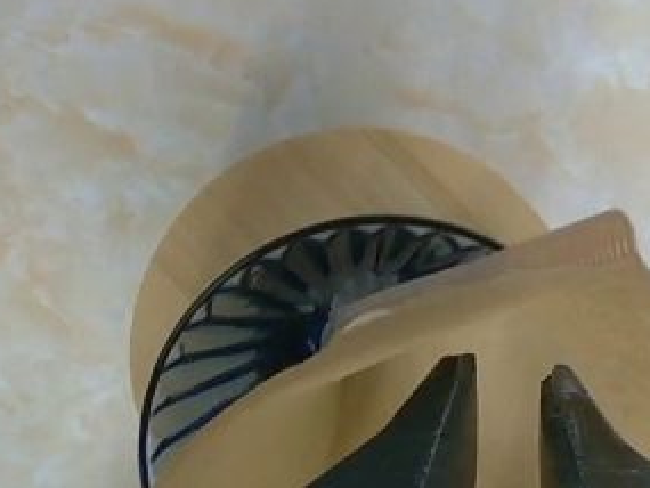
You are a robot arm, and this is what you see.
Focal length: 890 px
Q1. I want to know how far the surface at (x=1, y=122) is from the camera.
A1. 380 mm

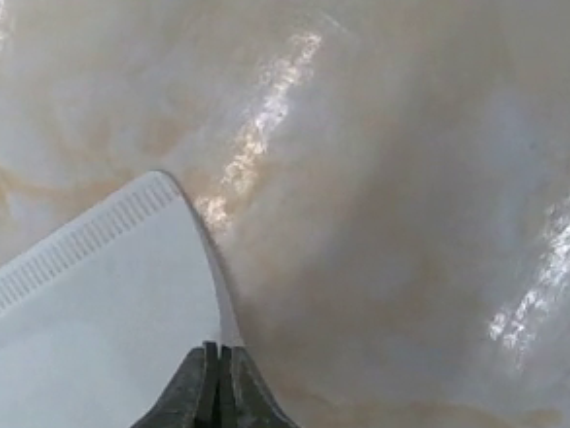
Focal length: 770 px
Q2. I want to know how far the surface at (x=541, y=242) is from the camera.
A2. 144 mm

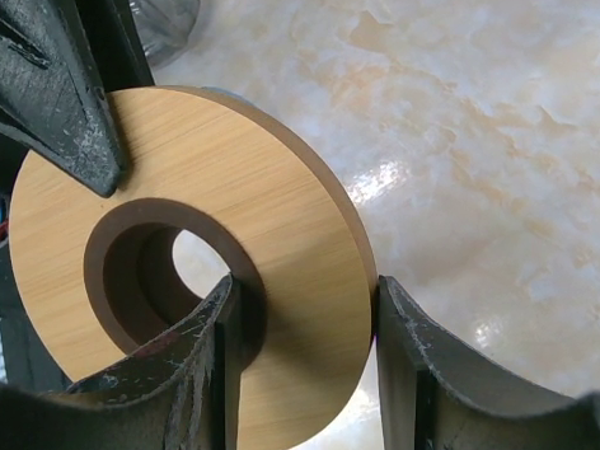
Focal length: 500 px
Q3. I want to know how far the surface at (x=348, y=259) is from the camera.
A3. 128 mm

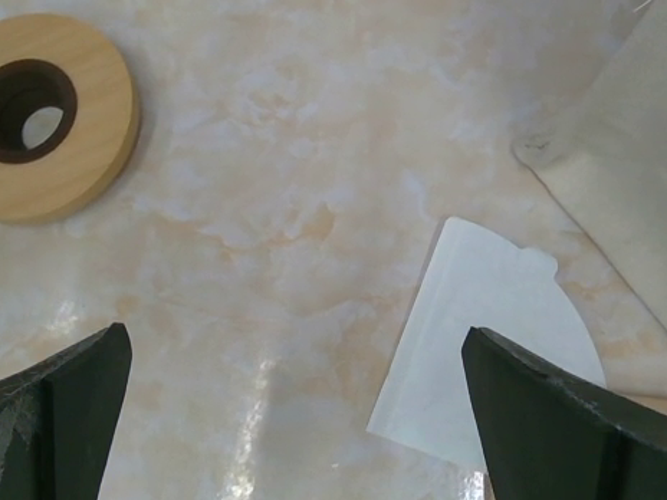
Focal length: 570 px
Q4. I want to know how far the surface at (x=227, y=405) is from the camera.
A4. 279 mm

